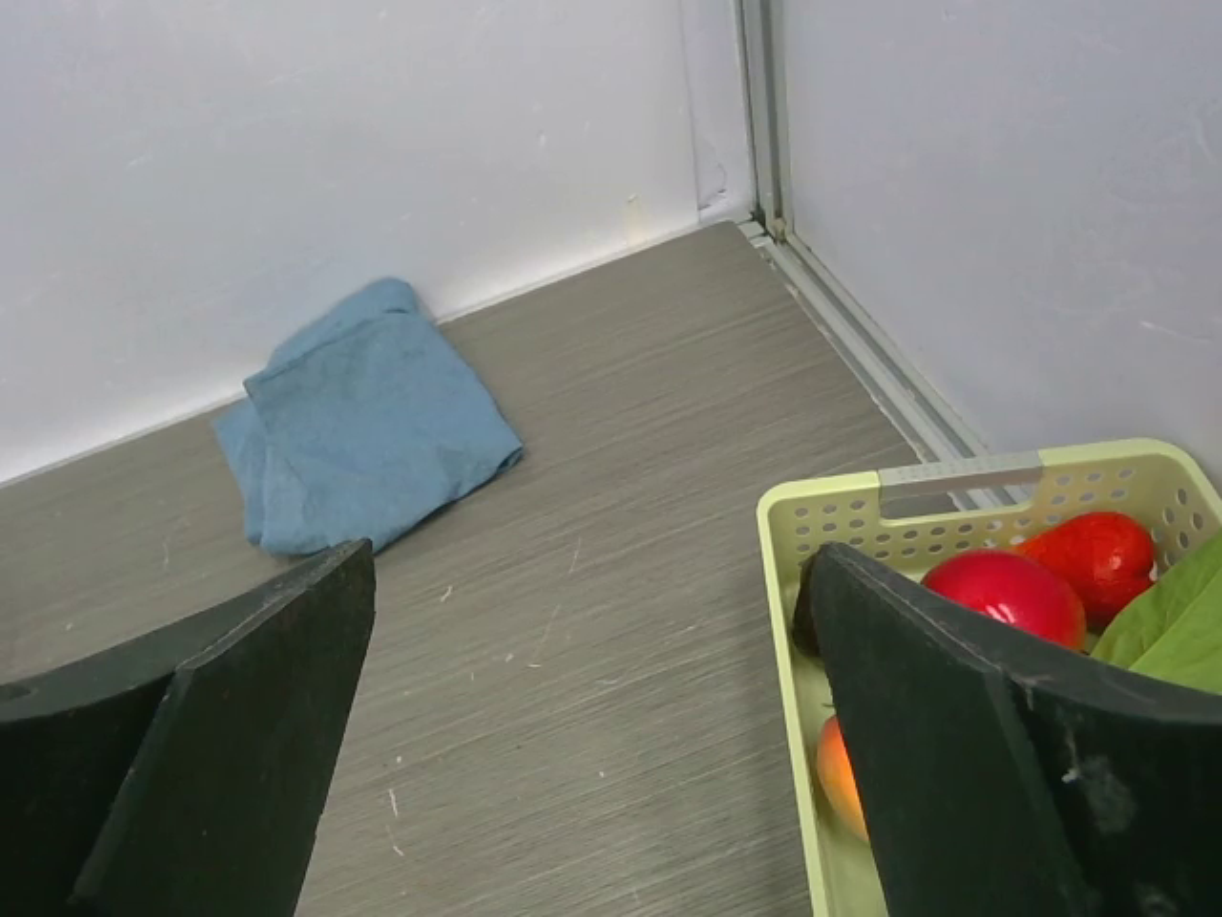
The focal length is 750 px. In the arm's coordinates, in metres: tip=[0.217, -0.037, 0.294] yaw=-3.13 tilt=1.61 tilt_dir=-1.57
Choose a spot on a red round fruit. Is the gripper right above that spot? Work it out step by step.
Red round fruit: at (1007, 587)
Going straight down, the gripper lands at: (739, 894)
Error right in the picture ≈ 0.145 m
Error up in the picture ≈ 0.104 m
Picture right, in the arm's axes = (cos(yaw), sin(yaw)) = (cos(-3.13), sin(-3.13)) = (-1.000, -0.012)
Picture up, in the arm's axes = (-sin(yaw), cos(yaw)) = (0.012, -1.000)
Move = error right · picture right + error up · picture up = 0.145 · (-1.000, -0.012) + 0.104 · (0.012, -1.000) = (-0.144, -0.106) m
Goal = tip + move = (0.217, -0.037) + (-0.144, -0.106) = (0.073, -0.143) m
Length of the move = √((-0.144)² + (-0.106)²) = 0.179 m
Lined up (within 0.02 m)? 0.179 ≥ 0.02, so no
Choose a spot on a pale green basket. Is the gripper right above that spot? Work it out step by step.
Pale green basket: at (1142, 478)
Going straight down, the gripper lands at: (739, 894)
Error right in the picture ≈ 0.229 m
Error up in the picture ≈ 0.158 m
Picture right, in the arm's axes = (cos(yaw), sin(yaw)) = (cos(-3.13), sin(-3.13)) = (-1.000, -0.012)
Picture up, in the arm's axes = (-sin(yaw), cos(yaw)) = (0.012, -1.000)
Move = error right · picture right + error up · picture up = 0.229 · (-1.000, -0.012) + 0.158 · (0.012, -1.000) = (-0.227, -0.161) m
Goal = tip + move = (0.217, -0.037) + (-0.227, -0.161) = (-0.010, -0.198) m
Length of the move = √((-0.227)² + (-0.161)²) = 0.278 m
Lined up (within 0.02 m)? 0.278 ≥ 0.02, so no
